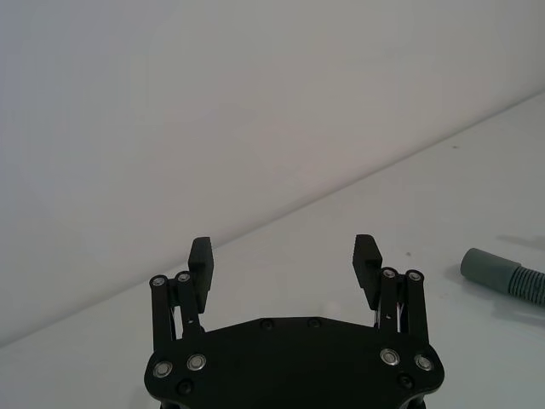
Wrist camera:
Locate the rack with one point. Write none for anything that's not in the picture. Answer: none
What distance separates the surface at (440, 317) from the camera in cm? Reply in plain English. Answer: It's roughly 26.0 cm from the lens.
Point to the smooth cuff. Write none for anything that's not in the picture. Answer: (488, 267)
